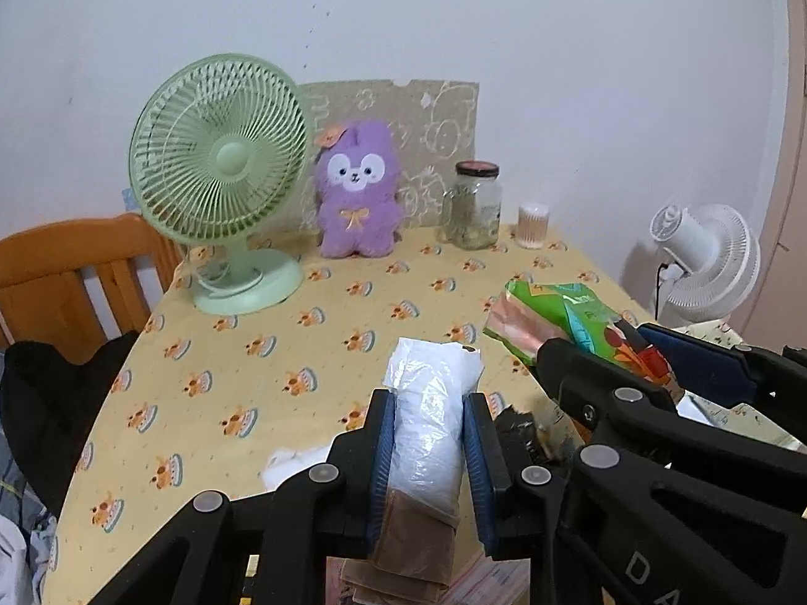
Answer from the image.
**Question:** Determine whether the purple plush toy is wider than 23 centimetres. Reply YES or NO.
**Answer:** NO.

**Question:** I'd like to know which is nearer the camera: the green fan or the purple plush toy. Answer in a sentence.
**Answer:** Looking at the green fan and the purple plush toy, what sits nearer the lens is the green fan.

